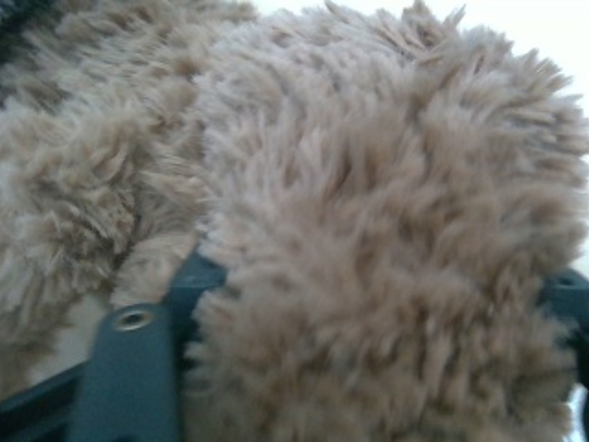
Order the point at (x=24, y=146) and the point at (x=291, y=91) by distance to the camera: which is closest? Reply in plain English.
Checking the point at (x=24, y=146) against the point at (x=291, y=91), the one with less depth is the point at (x=291, y=91).
Where along the depth axis is the plush toy seen at (x=380, y=166), counting from the camera? Reply in plain English.
The plush toy seen at (x=380, y=166) is at a depth of 79mm.
How far back from the lens is the point at (x=442, y=382)? Reply in plain English.
From the lens, the point at (x=442, y=382) is about 67mm away.
Report the depth value at the point at (x=466, y=418). Reply in plain English.
The point at (x=466, y=418) sits 64mm from the camera.
How far do you reckon the point at (x=265, y=126) is from the plush toy seen at (x=380, y=166)? Reply in plain English.
The estimated distance from the plush toy seen at (x=380, y=166) to the point at (x=265, y=126) is 26mm.
The point at (x=151, y=356) is how far from the camera? Reply in plain English.
The point at (x=151, y=356) has a depth from the camera of 63mm.
